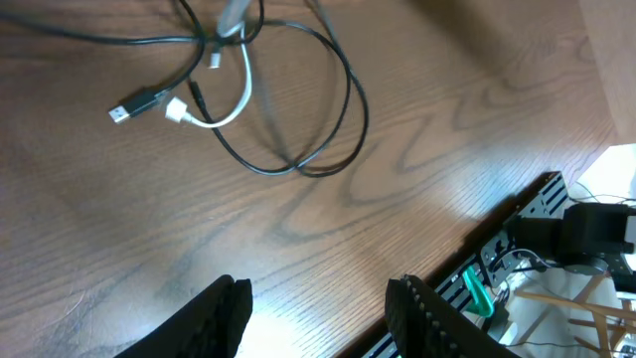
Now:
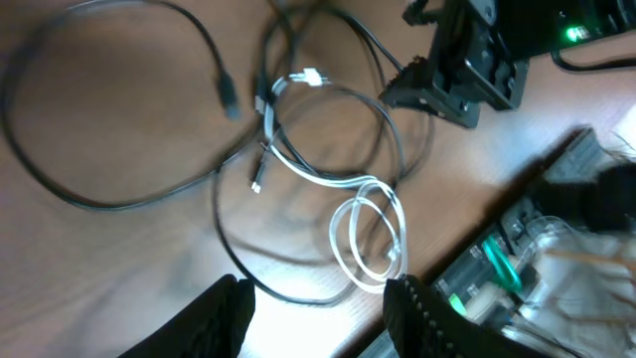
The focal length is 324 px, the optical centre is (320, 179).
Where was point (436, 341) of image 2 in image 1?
on the gripper
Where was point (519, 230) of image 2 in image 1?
[496, 262]
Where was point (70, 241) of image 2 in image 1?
[75, 232]
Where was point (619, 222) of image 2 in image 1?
[584, 258]
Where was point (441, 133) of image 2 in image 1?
[429, 165]
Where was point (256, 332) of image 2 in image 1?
[244, 341]
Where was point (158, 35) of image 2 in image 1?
[183, 49]
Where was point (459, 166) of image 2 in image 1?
[443, 197]
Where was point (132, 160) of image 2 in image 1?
[145, 161]
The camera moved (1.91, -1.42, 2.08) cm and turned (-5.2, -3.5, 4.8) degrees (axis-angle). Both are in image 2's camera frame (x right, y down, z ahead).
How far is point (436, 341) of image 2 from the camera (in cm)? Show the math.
Match in image 1: it moves with the camera, so can't triangulate
Estimated depth ≈ 7.0 cm
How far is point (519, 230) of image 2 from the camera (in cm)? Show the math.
Match in image 1: (496, 262)
Lens distortion: small
Corrected for the turn = (496, 262) rotated by (5.2, 3.5, -4.8) degrees = (525, 218)
Parallax in y = 218 - 230 = -12 px
Pixels from centre = 218 - 179 = 39 px
Depth = (focal length · move down - pixels from centre · move ahead) / parallax = (324 · (-1.42) - 39 · 2.08) / (-12) = (-460.08 - 81.12) / (-12) = -541.2 / (-12) = 45.1 cm
